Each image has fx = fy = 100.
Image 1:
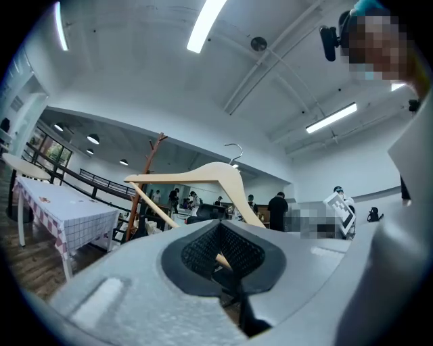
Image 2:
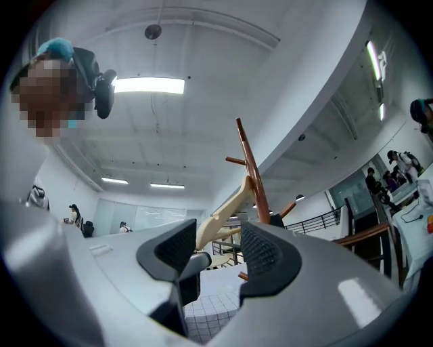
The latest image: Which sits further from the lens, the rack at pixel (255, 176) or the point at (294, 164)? the point at (294, 164)
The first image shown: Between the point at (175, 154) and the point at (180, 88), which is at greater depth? the point at (175, 154)
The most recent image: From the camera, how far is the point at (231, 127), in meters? 2.51 metres
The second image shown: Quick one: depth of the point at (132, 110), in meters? 1.84 metres
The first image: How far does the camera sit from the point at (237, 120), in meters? 2.46 metres
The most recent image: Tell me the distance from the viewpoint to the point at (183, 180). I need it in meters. 4.47 metres
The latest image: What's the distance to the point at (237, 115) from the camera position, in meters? 2.24 metres
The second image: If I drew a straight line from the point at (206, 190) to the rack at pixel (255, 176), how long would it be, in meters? 4.66 metres
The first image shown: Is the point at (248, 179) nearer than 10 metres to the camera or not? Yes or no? yes
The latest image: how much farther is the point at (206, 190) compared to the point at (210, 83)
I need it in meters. 3.19 metres
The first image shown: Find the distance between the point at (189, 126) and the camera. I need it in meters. 1.91 metres
